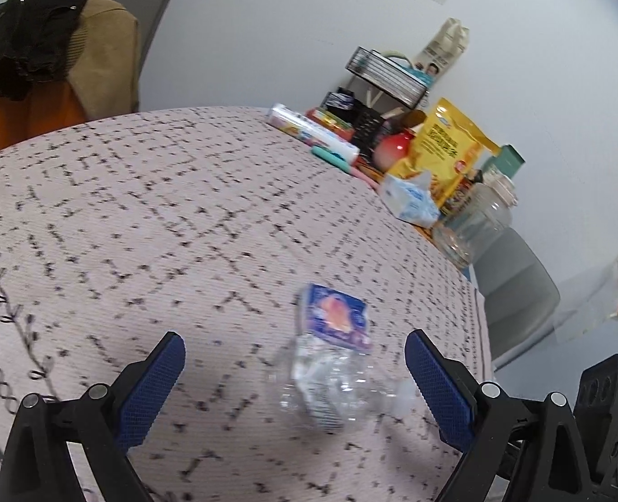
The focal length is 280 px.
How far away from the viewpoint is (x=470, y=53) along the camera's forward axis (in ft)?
2.21

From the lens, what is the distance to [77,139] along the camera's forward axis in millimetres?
220

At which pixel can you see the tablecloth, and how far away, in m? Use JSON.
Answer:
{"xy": [113, 238], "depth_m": 0.181}

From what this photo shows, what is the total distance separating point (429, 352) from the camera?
92 mm

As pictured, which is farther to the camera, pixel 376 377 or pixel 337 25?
pixel 337 25

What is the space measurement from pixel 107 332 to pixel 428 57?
102.6 centimetres

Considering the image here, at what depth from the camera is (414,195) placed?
0.52m

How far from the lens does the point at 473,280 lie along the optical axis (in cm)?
59.3

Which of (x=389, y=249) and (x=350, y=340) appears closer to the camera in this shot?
(x=350, y=340)

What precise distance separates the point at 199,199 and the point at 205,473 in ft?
0.80

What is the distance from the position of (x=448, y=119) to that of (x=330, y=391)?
2.295ft

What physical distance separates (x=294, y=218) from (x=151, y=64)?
64.41 inches

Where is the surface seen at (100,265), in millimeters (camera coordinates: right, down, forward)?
(-151, 10, 160)

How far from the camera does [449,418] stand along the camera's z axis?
0.07m

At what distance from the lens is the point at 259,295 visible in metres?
0.23

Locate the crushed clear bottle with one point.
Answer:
(330, 387)

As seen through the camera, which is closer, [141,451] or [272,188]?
[141,451]

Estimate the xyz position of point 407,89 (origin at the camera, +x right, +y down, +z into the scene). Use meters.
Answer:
(0.313, -0.500, 0.722)

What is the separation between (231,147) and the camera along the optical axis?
1.243ft
